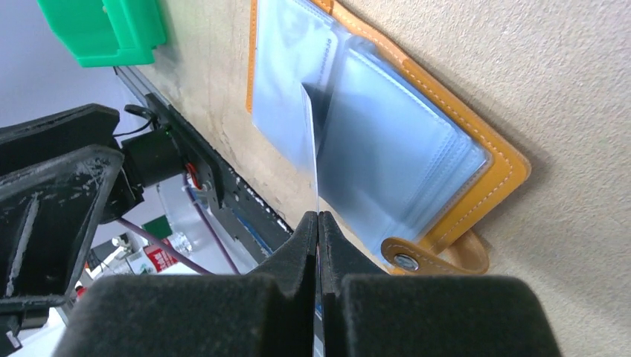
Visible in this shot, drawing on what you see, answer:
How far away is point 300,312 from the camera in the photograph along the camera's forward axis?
48 mm

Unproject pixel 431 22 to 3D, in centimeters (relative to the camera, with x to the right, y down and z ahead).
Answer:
(3.8, -5.5, 11.0)

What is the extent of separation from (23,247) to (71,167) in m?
0.045

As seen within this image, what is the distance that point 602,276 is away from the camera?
0.335 ft

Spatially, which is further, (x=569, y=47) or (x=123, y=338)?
(x=569, y=47)

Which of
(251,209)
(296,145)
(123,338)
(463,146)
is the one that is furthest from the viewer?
(251,209)

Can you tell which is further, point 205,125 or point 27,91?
point 27,91

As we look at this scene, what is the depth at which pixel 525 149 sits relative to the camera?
10.4 cm

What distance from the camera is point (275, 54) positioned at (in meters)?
0.171

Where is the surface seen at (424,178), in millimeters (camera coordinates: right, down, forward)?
(40, -2, 126)

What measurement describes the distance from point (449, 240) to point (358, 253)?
0.057m

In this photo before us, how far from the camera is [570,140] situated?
0.093 metres

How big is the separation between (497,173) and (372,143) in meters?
0.052

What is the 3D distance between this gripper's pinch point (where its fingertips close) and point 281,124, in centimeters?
7.4

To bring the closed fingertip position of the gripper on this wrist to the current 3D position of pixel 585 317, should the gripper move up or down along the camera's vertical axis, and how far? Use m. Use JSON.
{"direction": "down", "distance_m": 0.032}

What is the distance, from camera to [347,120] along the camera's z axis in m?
0.148

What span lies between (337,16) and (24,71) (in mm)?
601

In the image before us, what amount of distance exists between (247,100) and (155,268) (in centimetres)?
60.8

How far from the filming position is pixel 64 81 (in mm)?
537

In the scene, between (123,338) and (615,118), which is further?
(615,118)

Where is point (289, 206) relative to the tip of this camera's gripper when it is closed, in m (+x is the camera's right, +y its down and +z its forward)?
(-0.024, 0.003, 0.115)

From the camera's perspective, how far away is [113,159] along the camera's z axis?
14.1 centimetres

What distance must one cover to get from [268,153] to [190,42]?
0.124 m

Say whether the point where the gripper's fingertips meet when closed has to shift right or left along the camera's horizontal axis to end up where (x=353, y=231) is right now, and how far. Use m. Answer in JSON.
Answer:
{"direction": "right", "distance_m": 0.019}

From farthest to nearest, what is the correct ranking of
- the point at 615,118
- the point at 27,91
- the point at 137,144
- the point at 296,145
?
the point at 27,91 > the point at 137,144 > the point at 296,145 > the point at 615,118

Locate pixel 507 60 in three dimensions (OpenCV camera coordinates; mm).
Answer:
(56, -37, 97)

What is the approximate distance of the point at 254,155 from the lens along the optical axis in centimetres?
27.6
